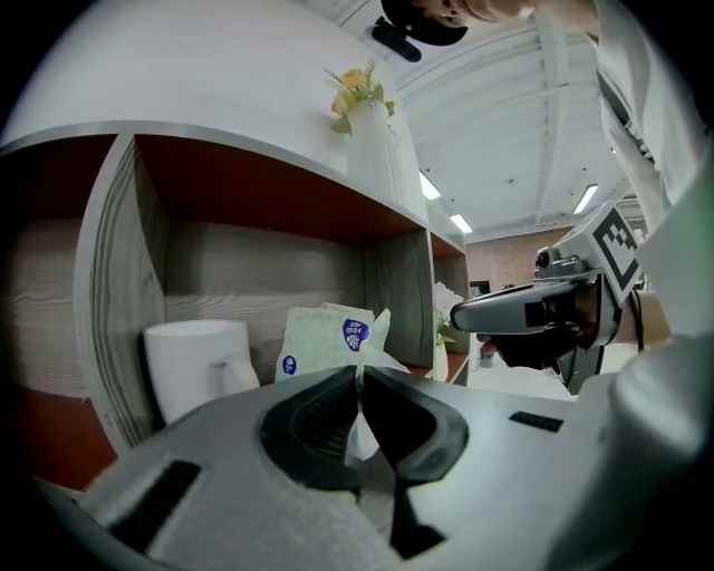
Operator: Along the viewing direction, how far away is pixel [513, 303], in meters? Round it.
Robot: about 0.1 m
Operator: What distance is there between pixel [286, 291] and pixel [475, 376], in meters? Round it.
Robot: about 2.5 m
Operator: Tell me how far into the scene pixel [347, 270] sits, measured from the camera. Use meters. Round it.
Robot: about 0.3 m
Operator: Please compute the straight-line distance between pixel [513, 303] and pixel [469, 211]. Use meters. Round it.
Robot: about 4.3 m
Operator: Does pixel [475, 376] sit beyond the 3 m mark from the camera?
Robot: no
Operator: Estimate, in the real 3D scene, the distance from pixel [347, 270] to pixel [479, 231]. Use meters. Round it.
Robot: about 5.4 m
